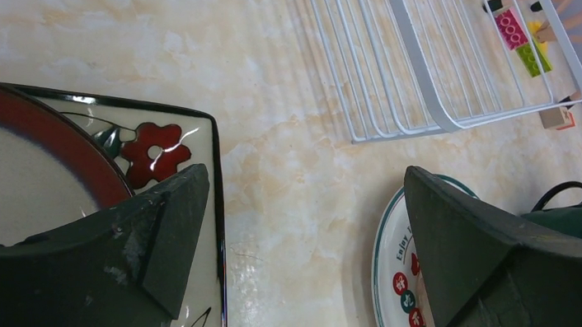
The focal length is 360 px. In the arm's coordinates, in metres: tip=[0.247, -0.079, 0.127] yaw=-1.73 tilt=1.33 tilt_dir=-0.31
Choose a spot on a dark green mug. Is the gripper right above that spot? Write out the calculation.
Dark green mug: pixel (568, 220)
Where the gripper would land: (222, 211)
Error right in the image ≈ 0.363 m
Error up in the image ≈ 0.022 m (as if seen from straight overhead; perspective puts the point's pixel below the landing spot)
Image right, in the arm's axes = (cos(yaw), sin(yaw)) = (cos(-1.73), sin(-1.73)) = (-0.159, -0.987)
Image up, in the arm's axes = (-sin(yaw), cos(yaw)) = (0.987, -0.159)
Move = error right × image right + error up × image up = 0.363 × (-0.159, -0.987) + 0.022 × (0.987, -0.159) = (-0.036, -0.362) m
New position = tip + move = (0.247, -0.079) + (-0.036, -0.362) = (0.211, -0.441) m
Length of the move = √((-0.036)² + (-0.362)²) = 0.364 m
Lined up (within 0.02 m)? 0.364 ≥ 0.02, so no
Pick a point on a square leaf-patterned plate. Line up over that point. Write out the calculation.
Square leaf-patterned plate: pixel (157, 137)
Where the gripper would land: (222, 211)
Error right in the image ≈ -0.045 m
Error up in the image ≈ 0.041 m
Image right, in the arm's axes = (cos(yaw), sin(yaw)) = (cos(-1.73), sin(-1.73)) = (-0.159, -0.987)
Image up, in the arm's axes = (-sin(yaw), cos(yaw)) = (0.987, -0.159)
Move = error right × image right + error up × image up = -0.045 × (-0.159, -0.987) + 0.041 × (0.987, -0.159) = (0.048, 0.038) m
New position = tip + move = (0.247, -0.079) + (0.048, 0.038) = (0.295, -0.041) m
Length of the move = √(0.048² + 0.038²) = 0.061 m
Lined up before moving (within 0.02 m)? 0.061 ≥ 0.02, so no
